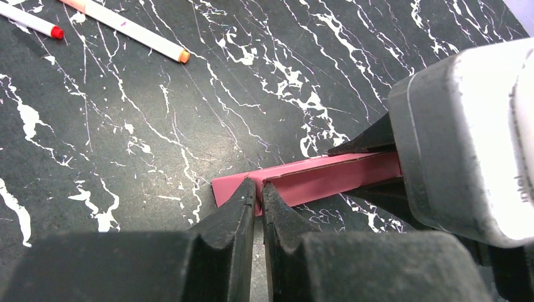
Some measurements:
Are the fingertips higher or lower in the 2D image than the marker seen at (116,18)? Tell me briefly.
In the 2D image, the fingertips appear lower than the marker seen at (116,18).

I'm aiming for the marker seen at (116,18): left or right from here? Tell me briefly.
The marker seen at (116,18)? left.

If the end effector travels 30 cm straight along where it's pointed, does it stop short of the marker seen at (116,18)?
no

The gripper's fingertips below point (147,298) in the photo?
No.

